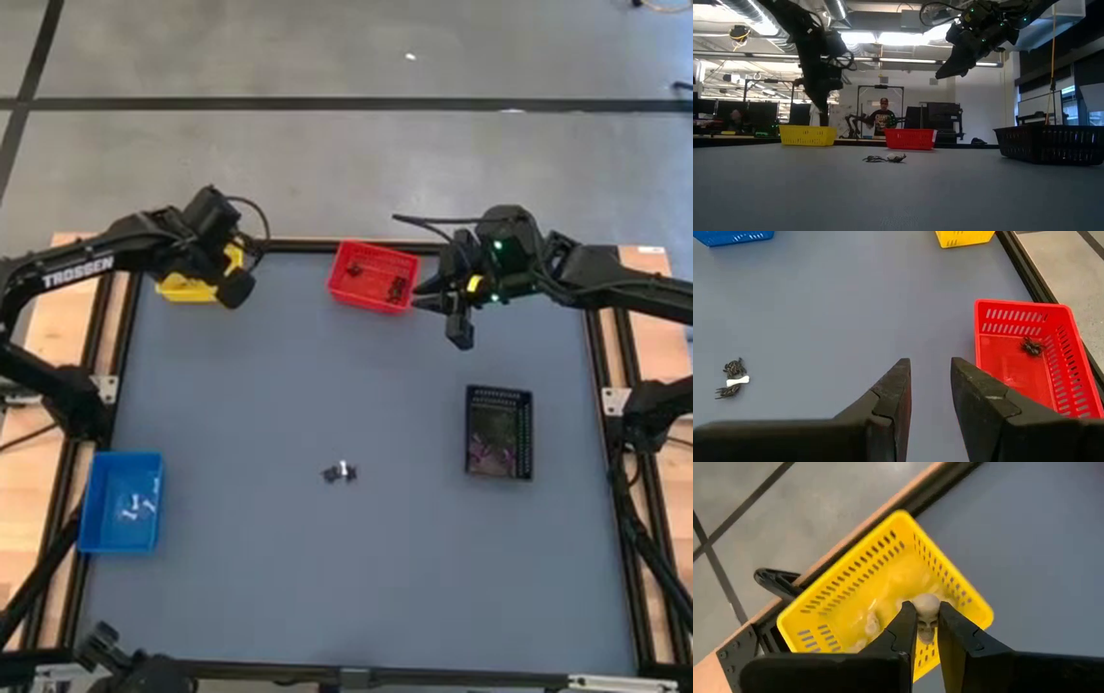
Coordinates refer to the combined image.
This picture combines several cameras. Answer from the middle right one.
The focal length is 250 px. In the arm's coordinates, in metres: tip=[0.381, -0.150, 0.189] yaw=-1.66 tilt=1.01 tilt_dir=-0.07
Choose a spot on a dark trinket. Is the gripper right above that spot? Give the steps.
Dark trinket: at (1032, 346)
Going straight down, the gripper lands at: (921, 456)
Offset right in the image ~ 0.148 m
Offset up in the image ~ 0.126 m
Image right, in the arm's axes = (cos(yaw), sin(yaw)) = (cos(-1.66), sin(-1.66)) = (-0.089, -0.996)
Image up, in the arm's axes = (-sin(yaw), cos(yaw)) = (0.996, -0.089)
Move = offset right * image right + offset up * image up = 0.148 * (-0.089, -0.996) + 0.126 * (0.996, -0.089) = (0.112, -0.159) m
Target = tip + move = (0.381, -0.150) + (0.112, -0.159) = (0.493, -0.309) m
Length of the move = sqrt(0.112**2 + (-0.159)**2) = 0.194 m
Lined up (within 0.02 m)? 0.194 >= 0.02, so no
